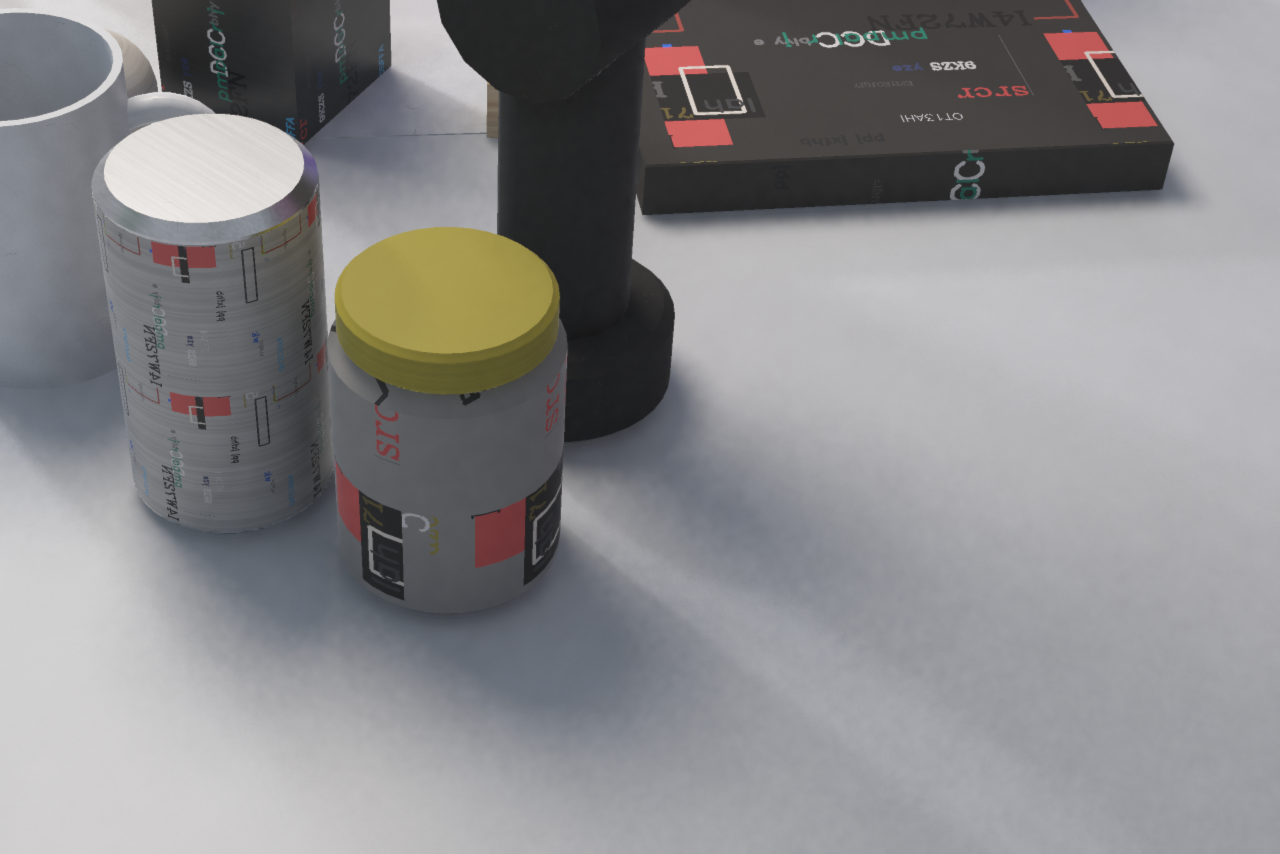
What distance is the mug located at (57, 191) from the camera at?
around 66.2 centimeters
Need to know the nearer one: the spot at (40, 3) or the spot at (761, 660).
the spot at (761, 660)
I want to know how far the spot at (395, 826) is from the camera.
around 57.4 centimeters
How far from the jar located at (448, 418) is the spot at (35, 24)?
around 23.5 centimeters
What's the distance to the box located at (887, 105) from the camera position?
around 83.5 centimeters
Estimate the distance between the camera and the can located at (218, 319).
around 59.8 centimeters
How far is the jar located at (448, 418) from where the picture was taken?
around 57.8 centimeters
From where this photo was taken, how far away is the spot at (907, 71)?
around 85.7 centimeters
